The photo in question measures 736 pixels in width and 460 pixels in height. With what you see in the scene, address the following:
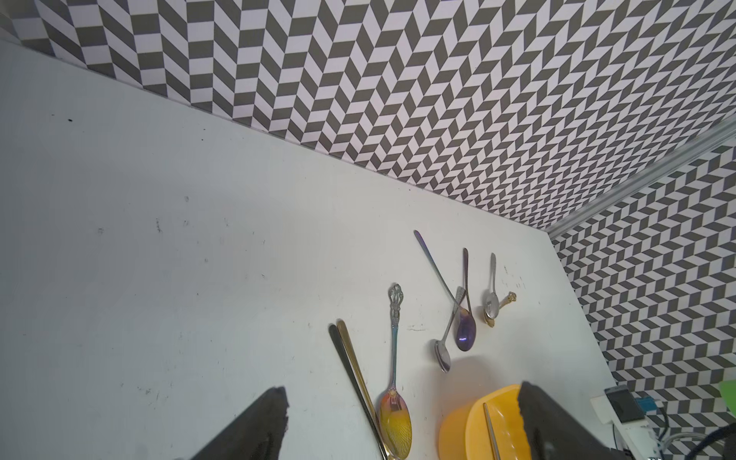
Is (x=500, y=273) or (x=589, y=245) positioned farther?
(x=589, y=245)

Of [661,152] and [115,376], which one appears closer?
[115,376]

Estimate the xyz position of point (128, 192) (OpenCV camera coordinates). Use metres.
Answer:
(-0.288, -0.056, 0.285)

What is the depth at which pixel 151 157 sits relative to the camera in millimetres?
315

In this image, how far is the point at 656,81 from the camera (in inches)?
18.04

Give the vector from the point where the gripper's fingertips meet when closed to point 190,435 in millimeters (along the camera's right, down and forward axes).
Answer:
(-52, -4, -28)

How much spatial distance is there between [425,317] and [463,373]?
0.323 feet

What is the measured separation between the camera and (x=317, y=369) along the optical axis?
301mm

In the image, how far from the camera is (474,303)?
51.1 cm

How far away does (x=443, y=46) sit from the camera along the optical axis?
0.365 m

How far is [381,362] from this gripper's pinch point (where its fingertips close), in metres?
0.269

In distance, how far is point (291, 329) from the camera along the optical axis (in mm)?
306

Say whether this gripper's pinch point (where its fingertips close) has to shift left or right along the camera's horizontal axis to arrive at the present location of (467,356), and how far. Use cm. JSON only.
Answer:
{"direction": "right", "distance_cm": 13.1}

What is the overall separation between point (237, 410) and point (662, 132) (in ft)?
2.845

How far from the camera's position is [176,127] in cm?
35.1

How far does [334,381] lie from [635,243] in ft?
2.840

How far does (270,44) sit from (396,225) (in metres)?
0.314

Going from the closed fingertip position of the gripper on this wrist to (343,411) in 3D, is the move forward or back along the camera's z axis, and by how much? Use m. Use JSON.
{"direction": "forward", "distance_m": 0.200}

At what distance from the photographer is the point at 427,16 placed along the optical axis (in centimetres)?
33.3

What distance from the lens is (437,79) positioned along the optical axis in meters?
0.405

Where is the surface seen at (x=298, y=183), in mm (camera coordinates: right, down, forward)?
(-146, -95, 417)

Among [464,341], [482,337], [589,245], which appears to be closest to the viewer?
[464,341]

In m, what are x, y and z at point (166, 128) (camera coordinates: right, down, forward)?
(-0.296, -0.146, 0.343)

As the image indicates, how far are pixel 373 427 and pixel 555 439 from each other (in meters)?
0.284

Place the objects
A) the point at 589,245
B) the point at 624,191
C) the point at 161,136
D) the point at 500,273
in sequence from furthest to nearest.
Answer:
the point at 589,245 > the point at 624,191 > the point at 500,273 > the point at 161,136

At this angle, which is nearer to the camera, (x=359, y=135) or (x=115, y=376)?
(x=115, y=376)

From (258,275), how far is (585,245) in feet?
3.045
